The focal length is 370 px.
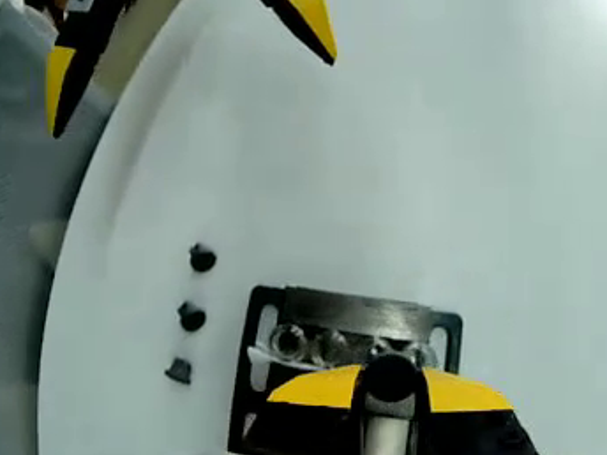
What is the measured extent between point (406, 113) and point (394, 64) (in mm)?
55

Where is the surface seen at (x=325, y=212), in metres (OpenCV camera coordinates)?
(0.015, -0.010, 0.258)

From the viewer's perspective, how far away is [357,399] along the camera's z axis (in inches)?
3.54

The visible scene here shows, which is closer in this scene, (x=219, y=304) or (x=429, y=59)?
(x=219, y=304)

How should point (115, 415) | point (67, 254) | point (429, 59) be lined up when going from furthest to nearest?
1. point (429, 59)
2. point (67, 254)
3. point (115, 415)

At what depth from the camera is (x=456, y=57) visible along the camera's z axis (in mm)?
293

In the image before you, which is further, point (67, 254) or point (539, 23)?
point (539, 23)

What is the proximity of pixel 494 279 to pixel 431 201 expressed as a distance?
7.1 cm

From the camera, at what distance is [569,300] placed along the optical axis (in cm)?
21.5

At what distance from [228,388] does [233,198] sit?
13.1 centimetres

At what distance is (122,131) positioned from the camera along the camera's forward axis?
0.304m

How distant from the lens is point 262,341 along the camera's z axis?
0.232 meters

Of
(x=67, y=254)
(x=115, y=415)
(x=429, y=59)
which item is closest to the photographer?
(x=115, y=415)

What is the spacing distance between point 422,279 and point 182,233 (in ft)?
0.560

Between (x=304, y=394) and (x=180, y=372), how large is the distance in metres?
0.163

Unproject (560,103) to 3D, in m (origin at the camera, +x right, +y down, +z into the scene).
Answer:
(0.228, -0.112, 0.267)

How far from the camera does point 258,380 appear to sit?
225mm

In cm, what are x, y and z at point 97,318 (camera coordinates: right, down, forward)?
(-16.0, 7.0, 25.1)

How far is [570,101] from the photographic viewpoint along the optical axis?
10.51 inches

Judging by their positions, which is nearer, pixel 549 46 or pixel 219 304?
pixel 219 304

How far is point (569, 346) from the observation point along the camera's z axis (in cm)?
20.5

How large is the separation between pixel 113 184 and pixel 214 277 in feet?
0.410

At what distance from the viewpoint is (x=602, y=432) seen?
0.584 ft
